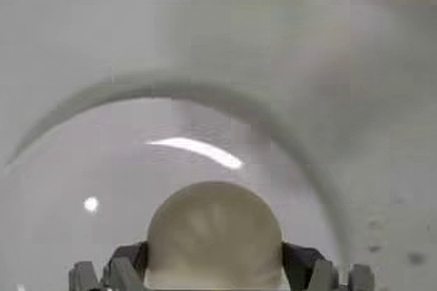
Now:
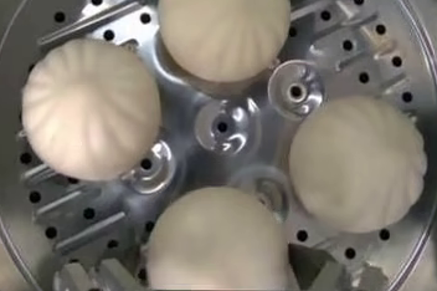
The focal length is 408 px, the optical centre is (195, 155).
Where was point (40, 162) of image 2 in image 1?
out of view
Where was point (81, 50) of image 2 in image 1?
out of view
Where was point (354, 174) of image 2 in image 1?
out of view
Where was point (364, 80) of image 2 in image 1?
out of view
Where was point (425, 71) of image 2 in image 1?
out of view
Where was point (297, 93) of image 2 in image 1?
out of view
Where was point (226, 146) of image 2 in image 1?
out of view
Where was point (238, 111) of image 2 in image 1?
out of view
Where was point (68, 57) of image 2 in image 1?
out of view
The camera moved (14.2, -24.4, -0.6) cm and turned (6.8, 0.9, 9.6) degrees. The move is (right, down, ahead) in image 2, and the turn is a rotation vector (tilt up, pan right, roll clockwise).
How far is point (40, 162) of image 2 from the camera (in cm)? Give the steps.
Same point in image 1: out of view, so can't triangulate
Depth ≈ 24.5 cm
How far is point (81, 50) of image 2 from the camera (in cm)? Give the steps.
Same point in image 1: out of view, so can't triangulate
Depth ≈ 20.8 cm
